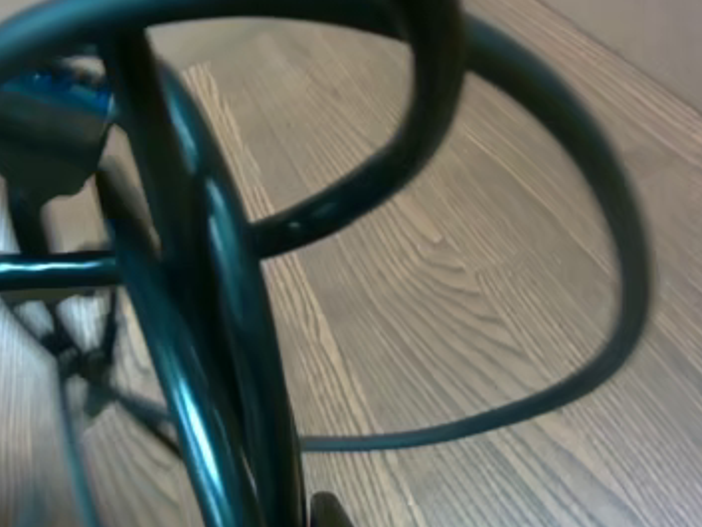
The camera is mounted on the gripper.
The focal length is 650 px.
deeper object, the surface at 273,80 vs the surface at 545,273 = the surface at 273,80
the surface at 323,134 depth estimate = 0.718 m
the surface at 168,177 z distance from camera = 0.078 m
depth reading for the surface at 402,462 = 0.458 m
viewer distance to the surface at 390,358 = 0.515 m
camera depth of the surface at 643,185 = 0.566 m
